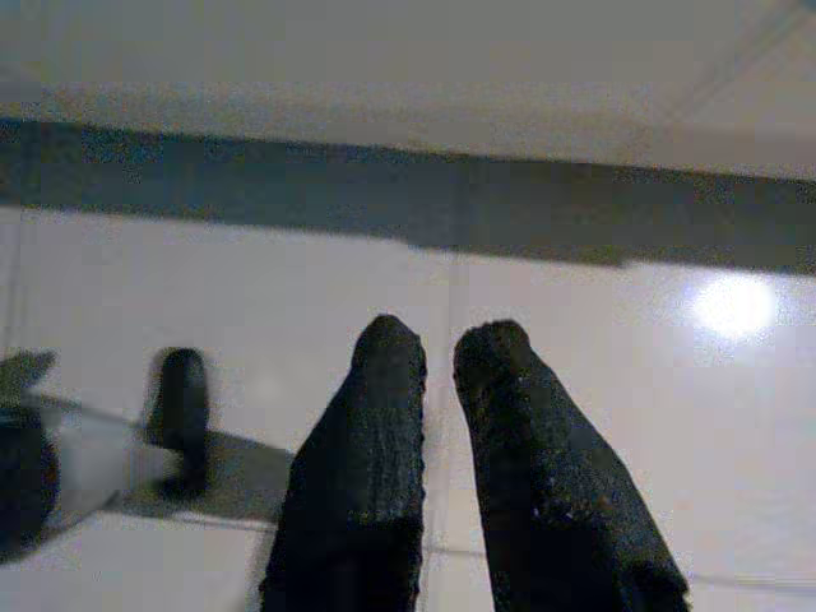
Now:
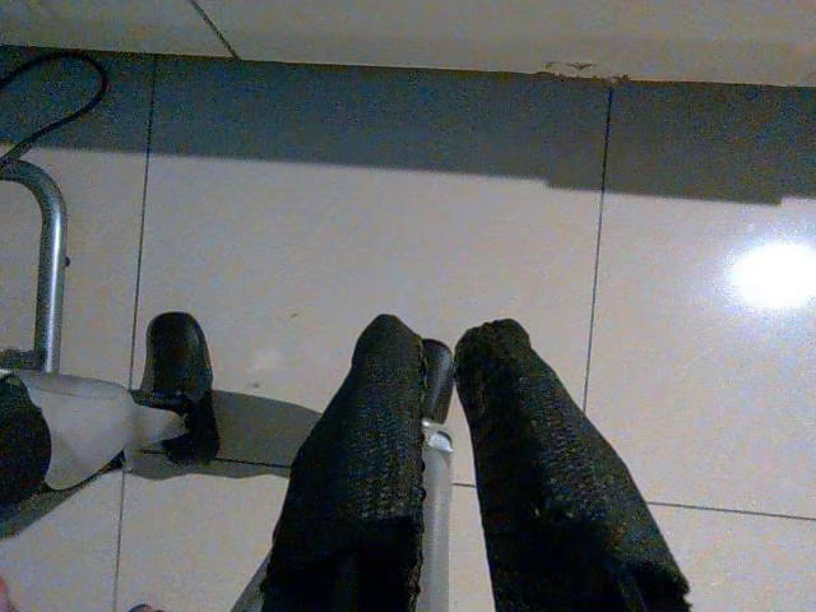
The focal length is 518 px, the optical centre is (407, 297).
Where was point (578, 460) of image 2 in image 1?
on the gripper
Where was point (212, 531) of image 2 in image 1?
[86, 566]
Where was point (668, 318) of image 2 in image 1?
hidden
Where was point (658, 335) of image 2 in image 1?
hidden
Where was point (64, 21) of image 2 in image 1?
out of view
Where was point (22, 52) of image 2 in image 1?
out of view
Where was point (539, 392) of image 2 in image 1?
on the gripper
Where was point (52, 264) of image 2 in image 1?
out of view
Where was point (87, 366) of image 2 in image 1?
out of view
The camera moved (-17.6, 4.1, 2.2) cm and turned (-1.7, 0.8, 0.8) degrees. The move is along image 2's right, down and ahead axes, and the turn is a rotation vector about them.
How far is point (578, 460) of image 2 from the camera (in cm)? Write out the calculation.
In image 1: it moves with the camera, so can't triangulate
Depth by eye ≈ 6.3 cm
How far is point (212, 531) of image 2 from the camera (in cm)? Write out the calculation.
In image 1: (86, 566)
Lens distortion: small
Corrected for the turn = (86, 566) rotated by (1.7, -0.8, -0.8) degrees = (84, 553)
Shift in x = 84 - 212 = -128 px
Pixels from centre = 84 - 407 = -323 px
Depth = (focal length × move right - pixels from centre × move ahead) / shift = (518 × (-17.6) - (-323) × 2.2) / (-128) = (-9116.8 - (-710.6)) / (-128) = -8406.2 / (-128) = 65.7 cm
